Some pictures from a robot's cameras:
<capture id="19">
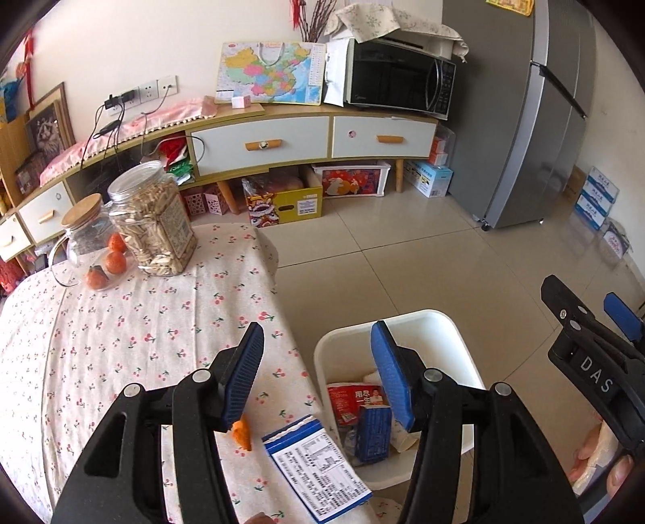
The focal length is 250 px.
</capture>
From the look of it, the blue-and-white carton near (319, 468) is 16.3 cm from the camera.
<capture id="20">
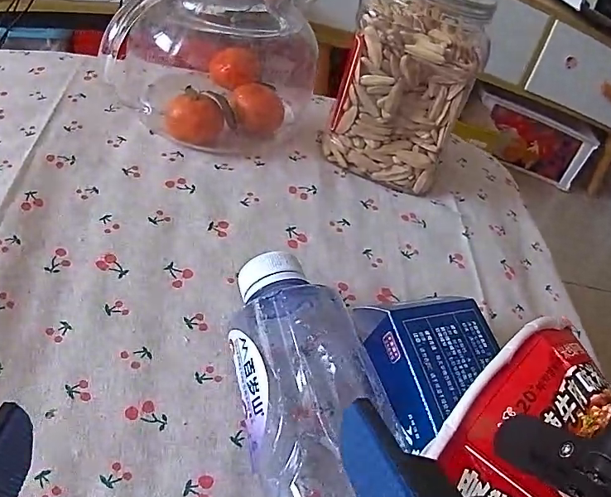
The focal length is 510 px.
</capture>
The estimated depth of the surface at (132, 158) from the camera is 31.8 cm.
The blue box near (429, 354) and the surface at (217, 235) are 13.9 cm apart.
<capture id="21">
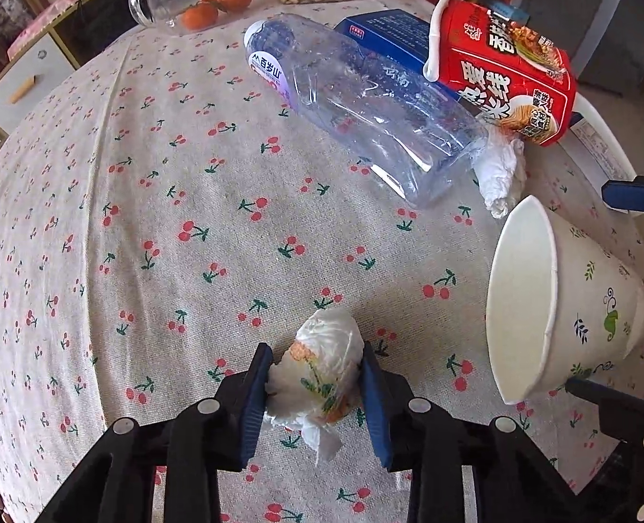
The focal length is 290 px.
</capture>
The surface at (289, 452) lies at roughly 10.9 cm from the camera.
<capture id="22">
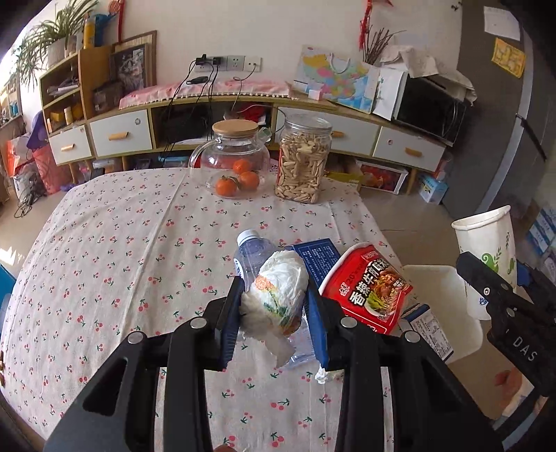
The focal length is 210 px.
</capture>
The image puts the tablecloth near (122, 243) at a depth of 28.7 cm.
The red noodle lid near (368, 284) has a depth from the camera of 19.7 cm.
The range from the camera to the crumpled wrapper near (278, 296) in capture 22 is 10.1 cm.
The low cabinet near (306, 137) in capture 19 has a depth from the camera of 78.7 cm.
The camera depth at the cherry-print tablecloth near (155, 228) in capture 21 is 14.8 cm.
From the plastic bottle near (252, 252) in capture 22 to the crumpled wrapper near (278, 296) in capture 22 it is 15.5 cm.
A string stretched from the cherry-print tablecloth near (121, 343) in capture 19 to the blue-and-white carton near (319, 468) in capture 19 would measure 28.2 cm.
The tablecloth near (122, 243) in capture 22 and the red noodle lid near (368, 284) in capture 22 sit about 35.6 cm from each other.
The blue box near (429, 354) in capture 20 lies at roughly 22.5 cm from the camera.
